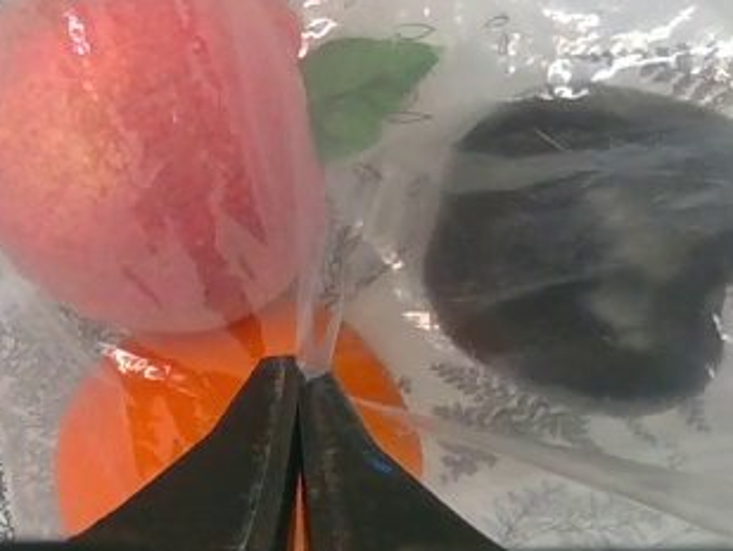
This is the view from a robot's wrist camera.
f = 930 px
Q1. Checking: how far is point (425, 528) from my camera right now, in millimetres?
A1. 82 millimetres

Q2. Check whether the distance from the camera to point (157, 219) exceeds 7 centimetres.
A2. yep

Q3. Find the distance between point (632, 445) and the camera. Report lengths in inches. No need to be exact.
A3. 9 inches

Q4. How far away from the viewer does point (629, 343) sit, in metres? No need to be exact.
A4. 0.21 metres

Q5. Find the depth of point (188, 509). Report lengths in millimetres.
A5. 85 millimetres

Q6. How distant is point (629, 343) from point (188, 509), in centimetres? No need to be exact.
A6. 14 centimetres

